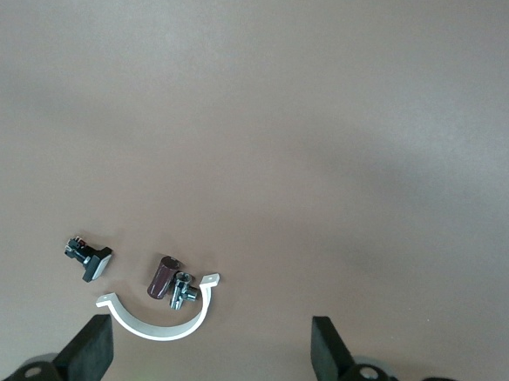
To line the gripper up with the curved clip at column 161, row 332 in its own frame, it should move 11 centimetres left and 17 centimetres down.
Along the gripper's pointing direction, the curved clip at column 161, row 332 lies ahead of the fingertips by 37 centimetres.
